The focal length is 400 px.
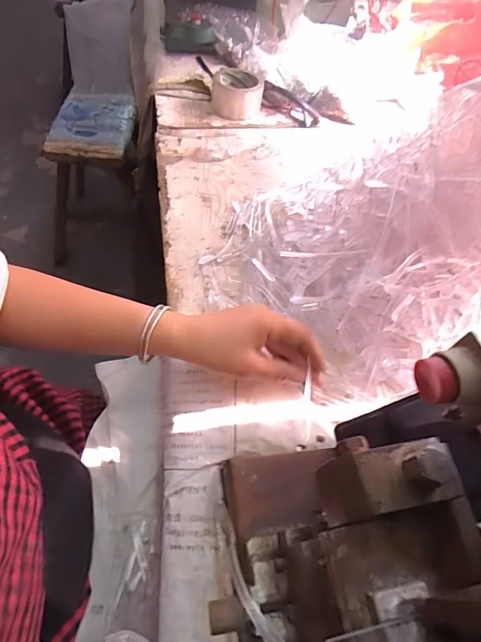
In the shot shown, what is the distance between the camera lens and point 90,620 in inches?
17.00

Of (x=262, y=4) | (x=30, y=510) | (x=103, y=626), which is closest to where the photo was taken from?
(x=30, y=510)

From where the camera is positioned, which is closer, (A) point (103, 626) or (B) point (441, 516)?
(B) point (441, 516)

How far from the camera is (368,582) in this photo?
0.696 ft

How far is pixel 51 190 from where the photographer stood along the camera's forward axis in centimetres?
194.0

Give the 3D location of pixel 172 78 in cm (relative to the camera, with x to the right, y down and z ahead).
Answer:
(-15.3, -54.4, 83.4)

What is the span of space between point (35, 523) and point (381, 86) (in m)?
0.990

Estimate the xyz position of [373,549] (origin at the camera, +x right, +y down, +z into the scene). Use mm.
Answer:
(67, 115, 218)

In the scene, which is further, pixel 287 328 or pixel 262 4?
pixel 262 4

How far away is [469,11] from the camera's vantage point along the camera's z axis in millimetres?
935

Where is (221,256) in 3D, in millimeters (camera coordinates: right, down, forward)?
(-30, -97, 575)

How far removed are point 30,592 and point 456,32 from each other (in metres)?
1.265

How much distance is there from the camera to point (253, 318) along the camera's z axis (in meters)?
0.385

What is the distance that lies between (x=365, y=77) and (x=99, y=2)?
113.4 centimetres

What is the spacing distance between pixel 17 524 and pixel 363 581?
9.11 inches

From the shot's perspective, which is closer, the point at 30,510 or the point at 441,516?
the point at 441,516

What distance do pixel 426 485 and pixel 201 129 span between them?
2.355 ft

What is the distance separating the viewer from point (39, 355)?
69.0 centimetres

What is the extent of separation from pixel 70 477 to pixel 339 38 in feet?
3.255

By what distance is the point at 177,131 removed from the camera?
0.729 meters

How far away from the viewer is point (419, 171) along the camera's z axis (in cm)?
48.0

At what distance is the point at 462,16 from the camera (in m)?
0.922

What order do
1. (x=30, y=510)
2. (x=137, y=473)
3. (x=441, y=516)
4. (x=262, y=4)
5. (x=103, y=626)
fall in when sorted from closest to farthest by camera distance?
(x=441, y=516) < (x=30, y=510) < (x=103, y=626) < (x=137, y=473) < (x=262, y=4)
